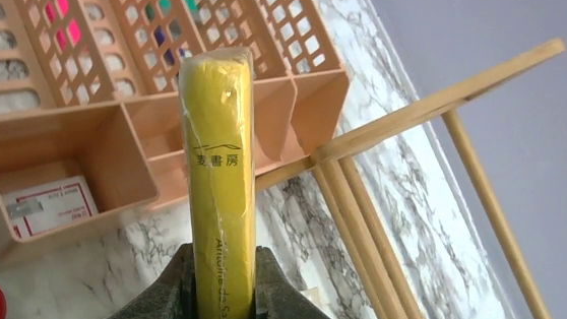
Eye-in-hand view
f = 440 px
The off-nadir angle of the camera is 48 degrees.
